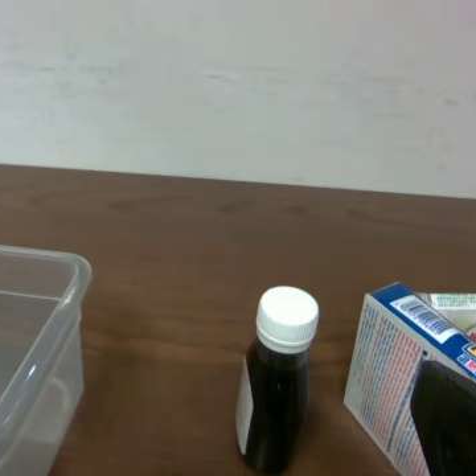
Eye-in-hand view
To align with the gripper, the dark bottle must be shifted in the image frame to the left.
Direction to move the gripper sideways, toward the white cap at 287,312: right.
